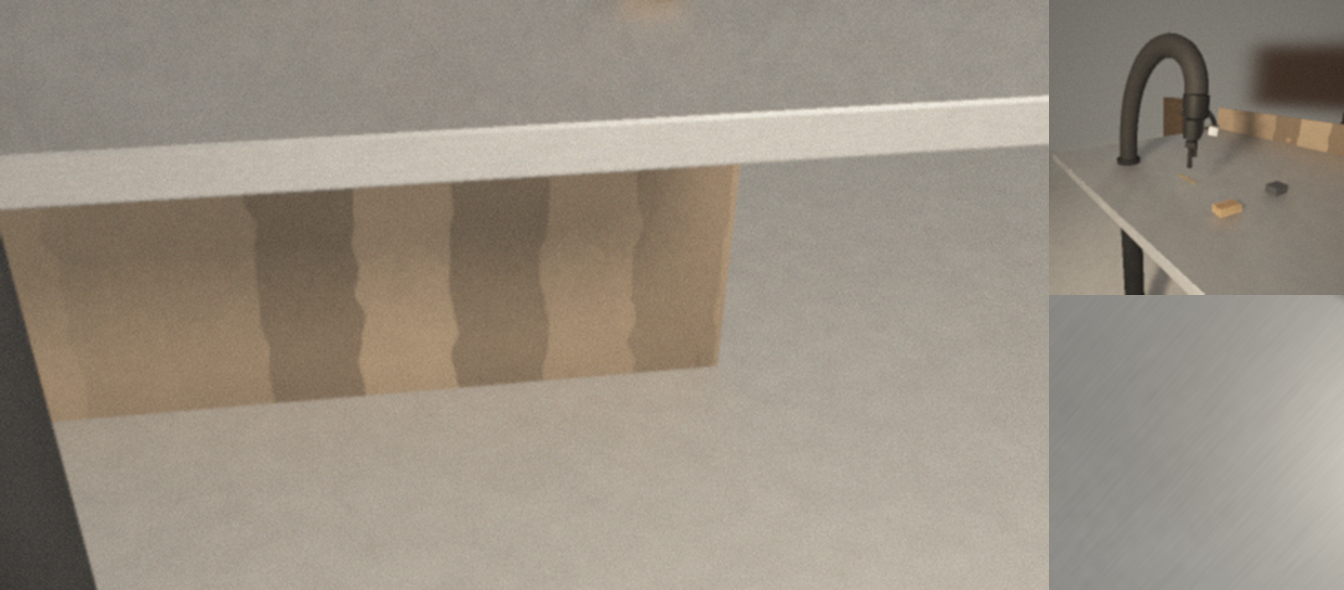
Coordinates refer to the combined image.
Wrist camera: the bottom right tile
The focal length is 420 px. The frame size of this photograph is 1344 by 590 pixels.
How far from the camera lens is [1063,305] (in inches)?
6.58

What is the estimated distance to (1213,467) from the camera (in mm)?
185

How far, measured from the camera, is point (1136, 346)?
0.17 metres

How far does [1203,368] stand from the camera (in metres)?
0.18

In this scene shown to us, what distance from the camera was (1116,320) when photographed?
0.557ft

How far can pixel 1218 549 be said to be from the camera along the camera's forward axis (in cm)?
19.3

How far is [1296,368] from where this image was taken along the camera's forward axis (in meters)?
0.18

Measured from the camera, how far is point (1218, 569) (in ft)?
0.64
